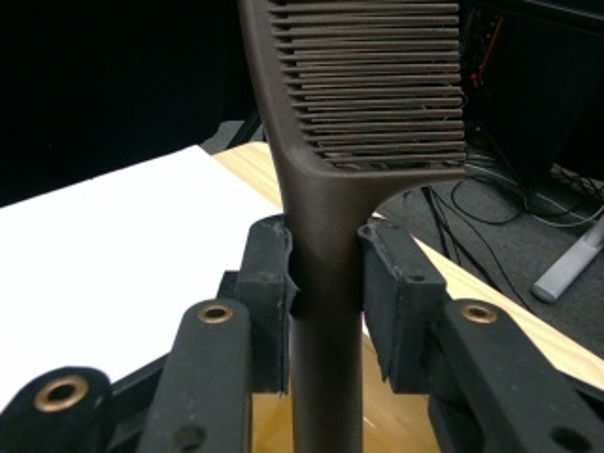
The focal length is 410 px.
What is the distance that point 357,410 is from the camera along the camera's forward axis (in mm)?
109

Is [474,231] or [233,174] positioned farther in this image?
[474,231]

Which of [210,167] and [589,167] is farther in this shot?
[589,167]

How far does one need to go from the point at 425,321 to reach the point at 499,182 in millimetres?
1783

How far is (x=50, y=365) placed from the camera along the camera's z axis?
250mm

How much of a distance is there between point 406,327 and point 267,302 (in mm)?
26

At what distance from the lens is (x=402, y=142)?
9.6 cm

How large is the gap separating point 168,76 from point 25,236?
585 millimetres

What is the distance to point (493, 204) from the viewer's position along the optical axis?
1.58 m

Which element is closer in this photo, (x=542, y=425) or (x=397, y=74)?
(x=542, y=425)

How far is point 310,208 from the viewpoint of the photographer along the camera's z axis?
94 mm

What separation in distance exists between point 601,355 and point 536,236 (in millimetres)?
476

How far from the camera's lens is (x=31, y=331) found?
266 millimetres

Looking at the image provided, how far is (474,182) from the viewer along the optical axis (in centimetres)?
168.9

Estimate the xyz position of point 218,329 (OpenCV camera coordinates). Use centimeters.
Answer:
(-1.3, 1.6, 6.5)

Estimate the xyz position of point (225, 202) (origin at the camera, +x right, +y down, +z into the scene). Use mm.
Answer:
(-74, -23, 392)

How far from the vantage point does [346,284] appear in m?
0.10

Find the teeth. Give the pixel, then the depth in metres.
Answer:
(361, 85), 0.095 metres
